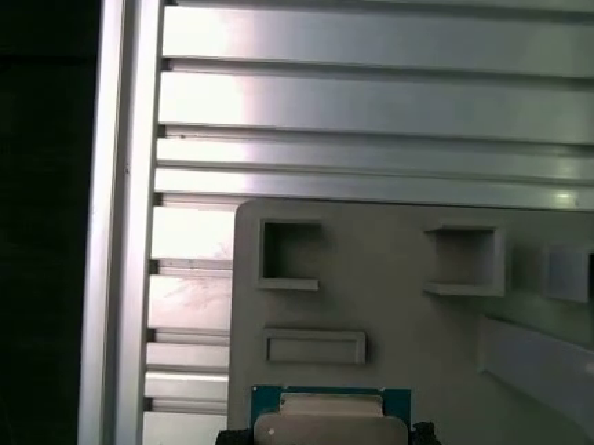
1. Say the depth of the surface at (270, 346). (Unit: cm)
29.9 centimetres
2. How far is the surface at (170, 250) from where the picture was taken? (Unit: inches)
12.6 inches
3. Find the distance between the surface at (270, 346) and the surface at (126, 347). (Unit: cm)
8.7 centimetres
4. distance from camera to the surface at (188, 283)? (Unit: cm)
31.9 centimetres
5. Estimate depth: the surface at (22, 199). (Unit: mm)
1161 millimetres
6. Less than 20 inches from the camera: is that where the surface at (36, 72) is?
nope
